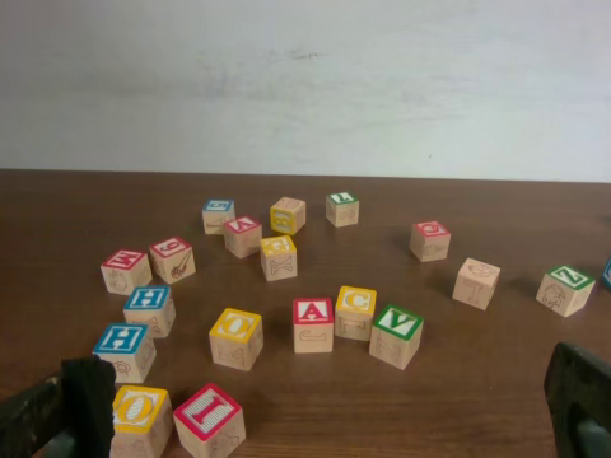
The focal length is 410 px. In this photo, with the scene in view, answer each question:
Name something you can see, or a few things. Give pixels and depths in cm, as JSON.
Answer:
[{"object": "cube", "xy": [313, 323], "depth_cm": 30.9}]

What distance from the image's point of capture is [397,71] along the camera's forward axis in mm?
544

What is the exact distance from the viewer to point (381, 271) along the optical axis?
417mm

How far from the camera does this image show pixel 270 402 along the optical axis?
11.22 inches

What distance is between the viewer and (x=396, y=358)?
305 mm

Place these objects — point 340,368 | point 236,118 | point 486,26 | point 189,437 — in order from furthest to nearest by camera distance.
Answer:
point 236,118, point 486,26, point 340,368, point 189,437

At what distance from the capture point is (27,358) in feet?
1.056

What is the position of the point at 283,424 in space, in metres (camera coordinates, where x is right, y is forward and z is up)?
(-0.015, 0.271, -0.128)

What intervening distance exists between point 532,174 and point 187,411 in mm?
575

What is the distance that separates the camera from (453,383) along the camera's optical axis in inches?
11.69

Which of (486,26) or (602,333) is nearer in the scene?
(602,333)

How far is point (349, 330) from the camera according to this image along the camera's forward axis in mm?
330

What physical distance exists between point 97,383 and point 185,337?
0.262m

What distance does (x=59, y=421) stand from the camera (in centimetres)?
7.7

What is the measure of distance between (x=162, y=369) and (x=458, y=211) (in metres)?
0.393

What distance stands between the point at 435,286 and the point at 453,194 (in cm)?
22.1

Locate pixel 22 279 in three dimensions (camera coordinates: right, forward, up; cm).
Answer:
(-27.7, 40.9, -4.9)

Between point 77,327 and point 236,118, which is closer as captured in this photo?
point 77,327
